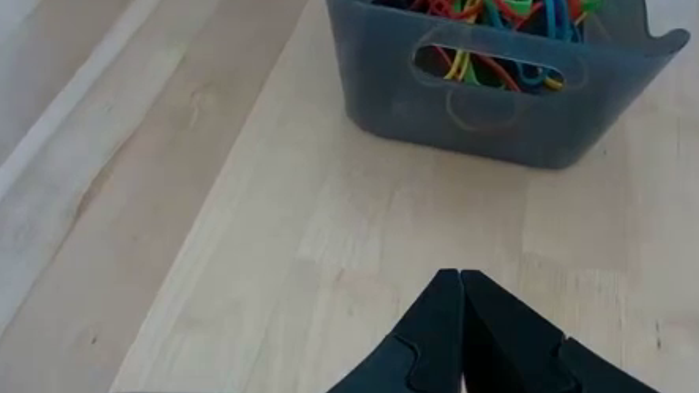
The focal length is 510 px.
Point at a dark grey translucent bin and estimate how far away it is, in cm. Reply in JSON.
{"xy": [537, 130], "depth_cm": 22.0}
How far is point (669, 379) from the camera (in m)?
0.199
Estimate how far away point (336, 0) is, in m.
0.183
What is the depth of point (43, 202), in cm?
21.8
